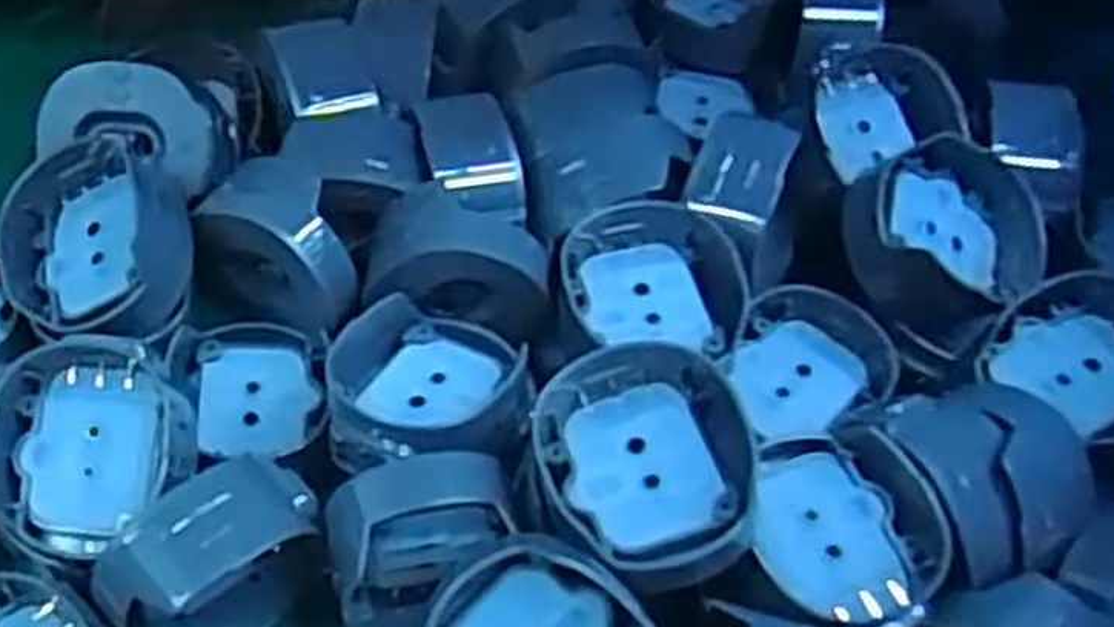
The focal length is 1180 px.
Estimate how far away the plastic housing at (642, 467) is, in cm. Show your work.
Endpoints: (646, 343), (646, 591)
Real span ≈ 3.1 cm
Span in the image = 591 - 343 = 248 px
Distance = focal length · real span / span in the image = 1180 · 3.1 / 248 = 14.8 cm
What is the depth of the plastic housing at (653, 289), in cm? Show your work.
Endpoints: (559, 278), (748, 280)
Real span ≈ 2.7 cm
Span in the image = √((748 - 559)² + (280 - 278)²) = 189 px
Distance = focal length · real span / span in the image = 1180 · 2.7 / 189 = 16.9 cm
